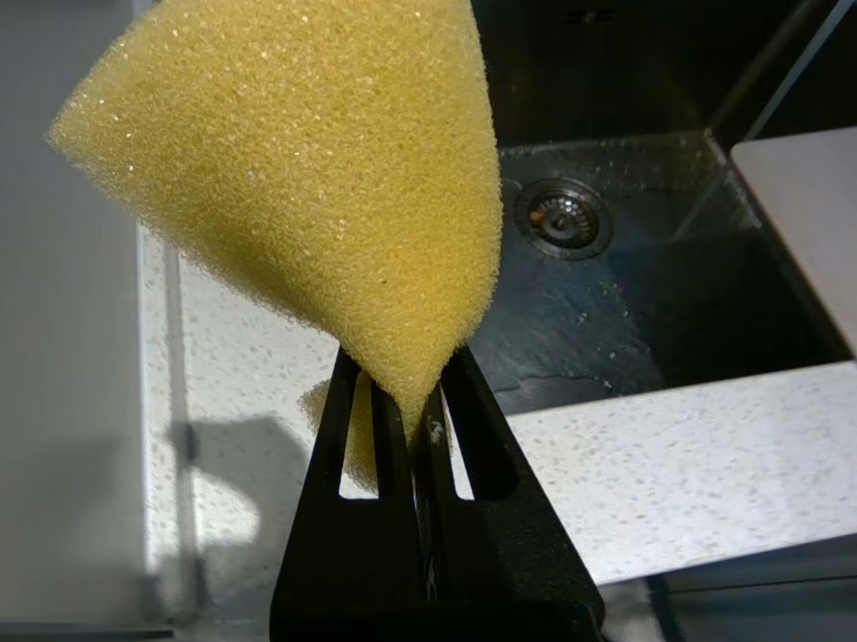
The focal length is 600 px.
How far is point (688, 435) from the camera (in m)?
0.362
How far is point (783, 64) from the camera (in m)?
0.657
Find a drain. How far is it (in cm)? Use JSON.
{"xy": [560, 210], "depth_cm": 71.8}
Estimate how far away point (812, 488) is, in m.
0.352
